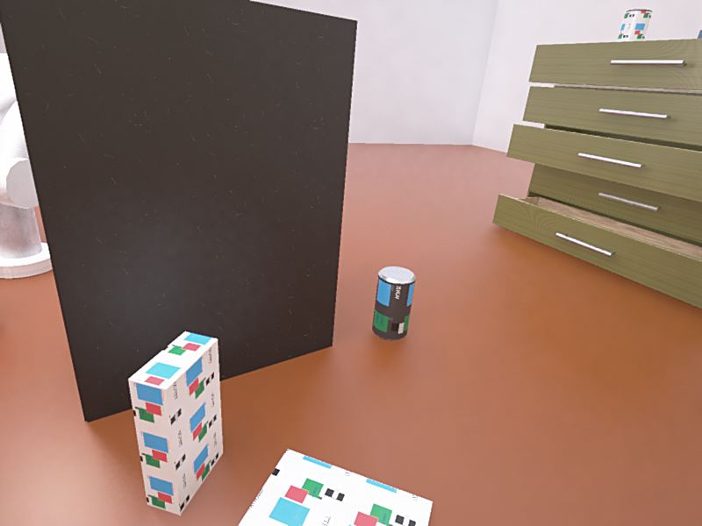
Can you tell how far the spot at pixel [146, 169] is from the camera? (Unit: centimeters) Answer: 46.8 cm
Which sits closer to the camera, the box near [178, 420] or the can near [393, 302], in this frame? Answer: the box
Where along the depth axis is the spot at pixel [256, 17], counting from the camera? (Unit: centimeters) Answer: 47.4 cm
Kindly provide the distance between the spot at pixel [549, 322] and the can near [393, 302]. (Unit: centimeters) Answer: 37.6 cm
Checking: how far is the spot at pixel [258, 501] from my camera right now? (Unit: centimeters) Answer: 44.4 cm
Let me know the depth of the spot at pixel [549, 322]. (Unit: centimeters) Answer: 88.2 cm
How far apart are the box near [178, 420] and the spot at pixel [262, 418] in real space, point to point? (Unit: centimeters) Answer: 18.4 cm
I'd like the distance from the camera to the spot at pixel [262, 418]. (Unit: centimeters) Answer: 56.8 cm
